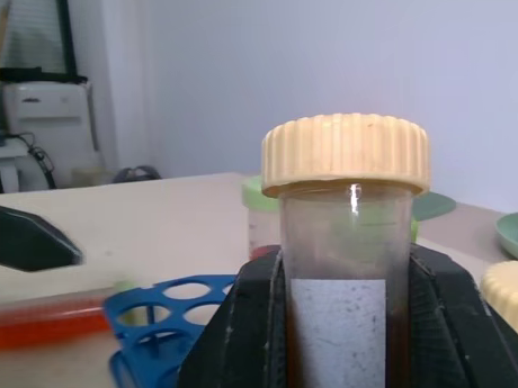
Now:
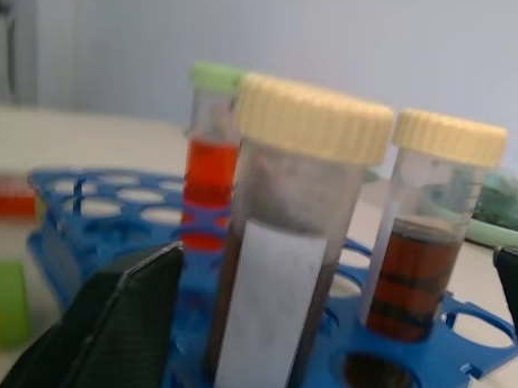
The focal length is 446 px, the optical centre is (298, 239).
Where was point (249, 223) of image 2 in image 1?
moved
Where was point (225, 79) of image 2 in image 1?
hidden
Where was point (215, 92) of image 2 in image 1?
[275, 212]
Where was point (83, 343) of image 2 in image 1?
on the gripper
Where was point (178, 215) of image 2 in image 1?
hidden
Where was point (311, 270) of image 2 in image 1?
moved
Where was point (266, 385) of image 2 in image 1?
out of view
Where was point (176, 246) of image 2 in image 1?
on the gripper
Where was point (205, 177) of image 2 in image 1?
hidden
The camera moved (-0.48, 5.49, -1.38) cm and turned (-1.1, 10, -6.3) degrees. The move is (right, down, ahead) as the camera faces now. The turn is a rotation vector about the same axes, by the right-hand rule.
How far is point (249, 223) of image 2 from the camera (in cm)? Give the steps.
In image 1: it moved, so can't triangulate
Depth: about 10.3 cm
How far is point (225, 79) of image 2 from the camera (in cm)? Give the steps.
In image 1: hidden, so can't triangulate
Depth: about 22.7 cm
